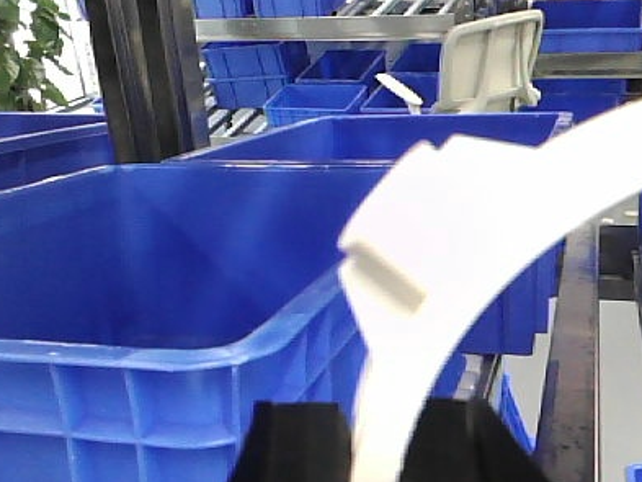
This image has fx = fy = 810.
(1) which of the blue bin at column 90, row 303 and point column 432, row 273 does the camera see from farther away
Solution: It's the blue bin at column 90, row 303.
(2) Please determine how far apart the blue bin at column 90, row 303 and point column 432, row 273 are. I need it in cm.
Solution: approx 61.5 centimetres
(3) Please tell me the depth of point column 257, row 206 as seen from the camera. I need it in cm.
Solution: I'd say 68.0 centimetres.
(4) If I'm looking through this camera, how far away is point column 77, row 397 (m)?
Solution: Roughly 0.271 metres.
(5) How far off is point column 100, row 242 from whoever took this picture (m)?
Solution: Somewhere near 0.690 metres.
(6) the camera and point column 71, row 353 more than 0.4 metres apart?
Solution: no
